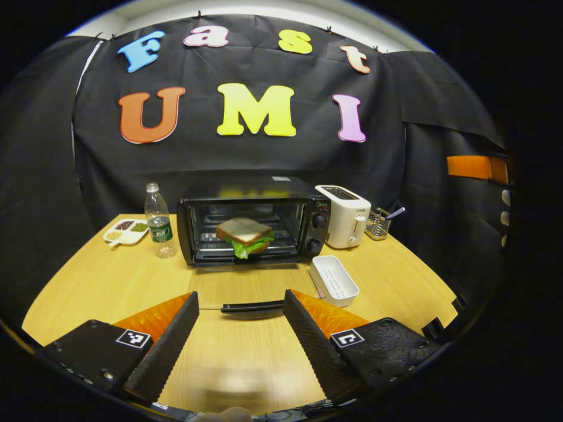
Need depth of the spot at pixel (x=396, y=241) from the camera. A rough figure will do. 60 centimetres
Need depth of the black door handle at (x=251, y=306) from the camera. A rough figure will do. 27 centimetres
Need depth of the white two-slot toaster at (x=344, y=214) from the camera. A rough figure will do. 49 centimetres
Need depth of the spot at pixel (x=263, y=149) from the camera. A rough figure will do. 74 centimetres
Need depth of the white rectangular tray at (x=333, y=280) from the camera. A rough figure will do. 40 centimetres
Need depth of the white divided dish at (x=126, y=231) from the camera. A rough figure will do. 43 centimetres
